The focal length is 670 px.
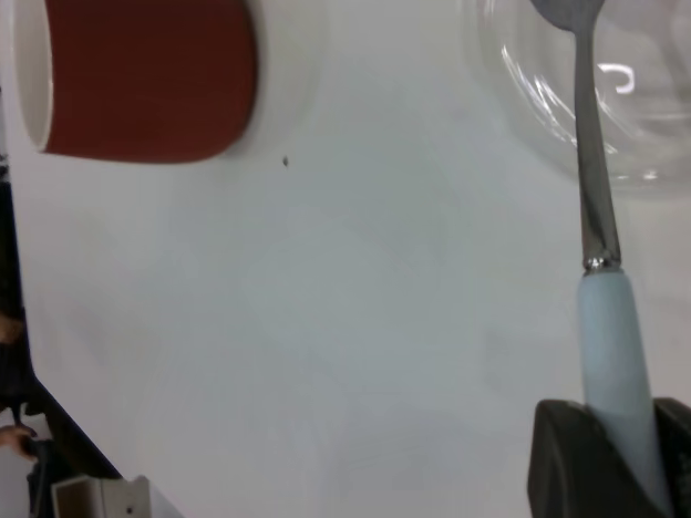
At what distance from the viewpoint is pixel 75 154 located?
29.1cm

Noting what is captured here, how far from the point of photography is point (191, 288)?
403 mm

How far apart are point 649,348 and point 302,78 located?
17.3 cm

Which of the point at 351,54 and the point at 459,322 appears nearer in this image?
the point at 459,322

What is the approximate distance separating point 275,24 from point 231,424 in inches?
8.41

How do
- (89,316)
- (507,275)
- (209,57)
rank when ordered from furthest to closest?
1. (89,316)
2. (209,57)
3. (507,275)

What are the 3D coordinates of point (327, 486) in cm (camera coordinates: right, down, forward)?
(-0.8, 10.2, 30.1)

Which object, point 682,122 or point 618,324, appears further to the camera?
point 682,122

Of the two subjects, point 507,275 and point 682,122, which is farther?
point 507,275

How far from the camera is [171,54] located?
27.6 centimetres

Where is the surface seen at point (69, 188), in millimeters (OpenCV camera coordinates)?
(-250, -64, 614)

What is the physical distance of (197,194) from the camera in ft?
1.241

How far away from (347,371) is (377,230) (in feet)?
0.210

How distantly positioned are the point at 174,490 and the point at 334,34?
0.344 meters

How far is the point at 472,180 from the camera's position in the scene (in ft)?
0.685

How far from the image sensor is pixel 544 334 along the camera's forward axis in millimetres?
193

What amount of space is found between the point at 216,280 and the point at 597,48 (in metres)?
0.251

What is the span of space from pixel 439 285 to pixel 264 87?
13.4cm

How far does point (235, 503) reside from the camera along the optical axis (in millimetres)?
384

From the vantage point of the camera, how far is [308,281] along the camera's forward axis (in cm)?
29.4

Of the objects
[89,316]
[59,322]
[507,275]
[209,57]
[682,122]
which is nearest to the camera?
[682,122]

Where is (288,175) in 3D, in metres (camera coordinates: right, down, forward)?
(-0.025, -0.037, 0.296)

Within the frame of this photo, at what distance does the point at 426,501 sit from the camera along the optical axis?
0.245m
